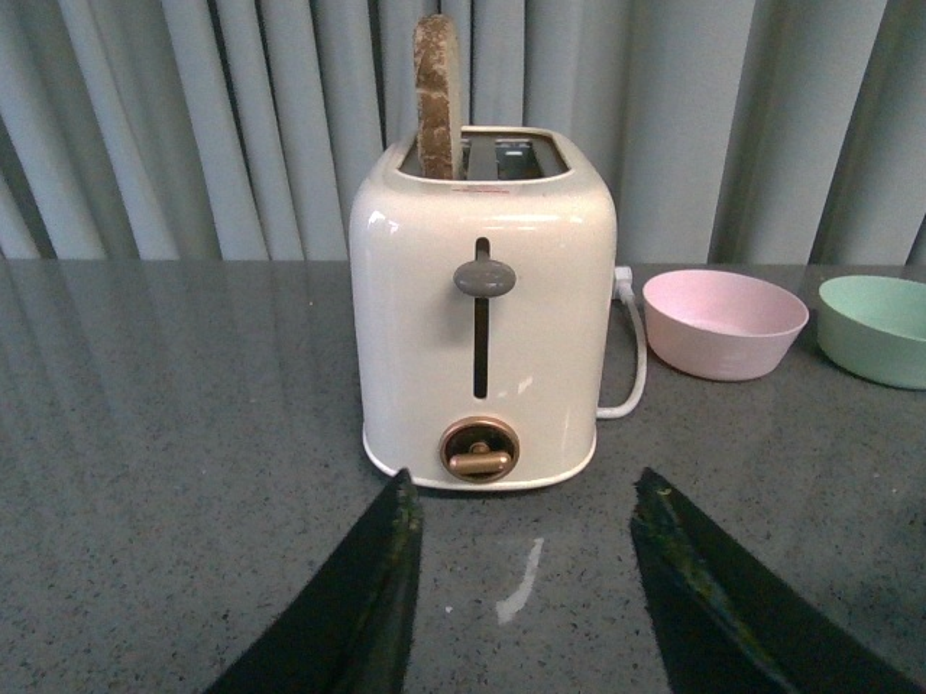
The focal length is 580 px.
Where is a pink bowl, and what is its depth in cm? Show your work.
Position in the image: (705, 333)
Edges: (647, 325), (805, 325)
Size in the image = 805 − 647 = 158 px
Physical size ≈ 10.7 cm
Depth = focal length × physical size ÷ size in the image = 580 × 10.7 ÷ 158 = 39.3 cm
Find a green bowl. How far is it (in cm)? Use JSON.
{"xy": [891, 357], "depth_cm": 39.7}
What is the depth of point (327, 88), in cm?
53.9
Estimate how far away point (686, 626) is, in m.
0.078
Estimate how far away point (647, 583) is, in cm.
9.0
